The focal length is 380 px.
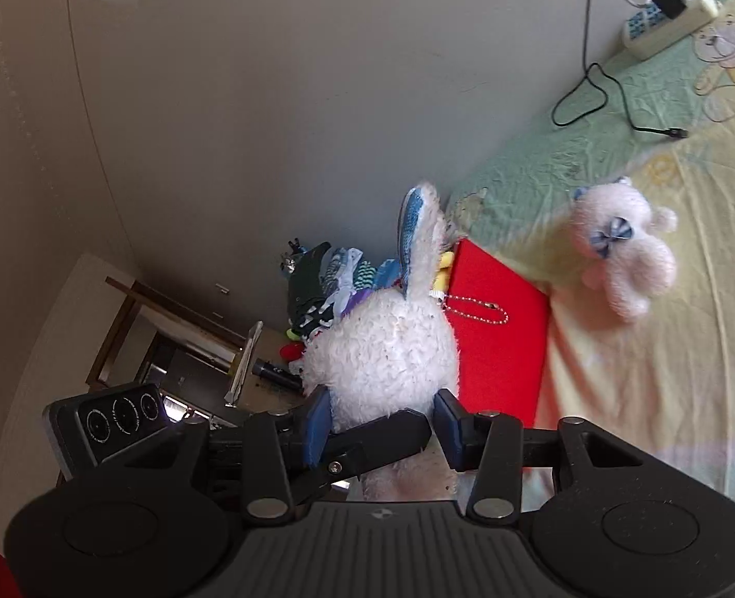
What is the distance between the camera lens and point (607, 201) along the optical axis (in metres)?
0.27

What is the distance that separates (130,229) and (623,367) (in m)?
2.14

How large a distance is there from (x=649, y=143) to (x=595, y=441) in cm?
41.6

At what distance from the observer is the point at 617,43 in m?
0.42

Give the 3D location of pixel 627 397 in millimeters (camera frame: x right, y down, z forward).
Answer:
(204, 77, 247)

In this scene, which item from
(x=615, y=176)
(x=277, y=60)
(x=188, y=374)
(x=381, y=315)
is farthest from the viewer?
(x=188, y=374)

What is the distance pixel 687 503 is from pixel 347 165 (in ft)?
3.15

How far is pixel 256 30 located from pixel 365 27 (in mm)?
236

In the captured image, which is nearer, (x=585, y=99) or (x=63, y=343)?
(x=585, y=99)

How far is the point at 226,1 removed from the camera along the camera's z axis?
1.868 ft

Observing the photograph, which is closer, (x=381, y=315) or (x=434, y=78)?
(x=381, y=315)

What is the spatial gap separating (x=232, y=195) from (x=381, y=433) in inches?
48.29

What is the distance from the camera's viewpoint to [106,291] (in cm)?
250.5

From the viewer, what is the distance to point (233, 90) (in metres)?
0.80

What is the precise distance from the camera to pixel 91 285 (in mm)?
2453

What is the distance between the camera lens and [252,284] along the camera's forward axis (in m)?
1.83

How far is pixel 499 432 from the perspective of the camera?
0.278ft

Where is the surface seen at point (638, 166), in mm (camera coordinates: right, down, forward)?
(296, -147, 331)

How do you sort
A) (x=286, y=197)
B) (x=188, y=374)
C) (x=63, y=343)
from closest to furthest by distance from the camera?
(x=286, y=197) → (x=63, y=343) → (x=188, y=374)

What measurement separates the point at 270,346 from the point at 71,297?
2.09 metres

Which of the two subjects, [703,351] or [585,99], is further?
[585,99]

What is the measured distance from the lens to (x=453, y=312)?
326 mm

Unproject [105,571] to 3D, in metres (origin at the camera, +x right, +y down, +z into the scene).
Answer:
(-0.037, 0.037, 0.034)
